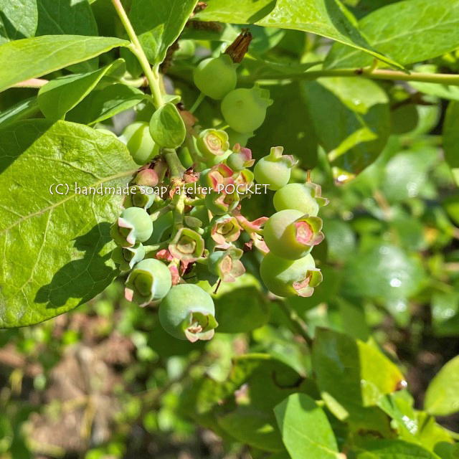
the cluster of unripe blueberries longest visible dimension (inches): 2.3
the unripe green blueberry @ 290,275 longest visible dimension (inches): 0.5
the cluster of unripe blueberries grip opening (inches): 1.6
